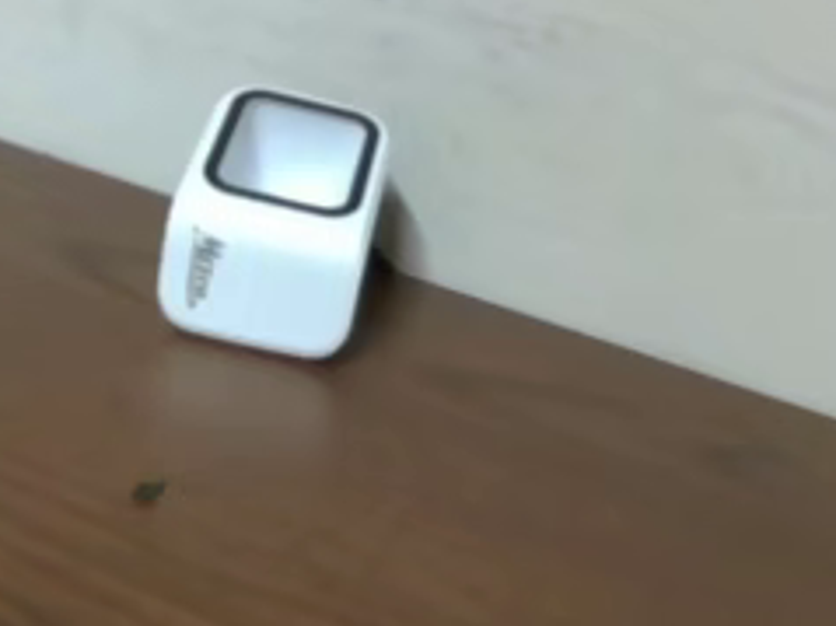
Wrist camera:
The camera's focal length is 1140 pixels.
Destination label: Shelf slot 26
Tell me how wide the scanner located at <278, 222> is. Give it in cm. About 8.4 centimeters
Compute the depth of the scanner located at <278, 222> in camera coordinates. Give it in cm. About 47.4 centimeters
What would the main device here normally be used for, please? Scanning barcodes or QR codes
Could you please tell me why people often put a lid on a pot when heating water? A lid keeps the heat in, so the water boils sooner and less energy is used.
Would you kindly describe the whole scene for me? A white, rounded device with a black-framed square window stands on a brown wood-grain surface, close to a pale wall. A small dark speck lies on the surface in front of it. The picture is slightly blurry and tilted, and the rest of the surface looks clear.
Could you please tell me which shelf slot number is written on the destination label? The label says shelf slot 26.
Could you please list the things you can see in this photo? White boxy scanner, brown wooden surface, pale wall, small dark speck
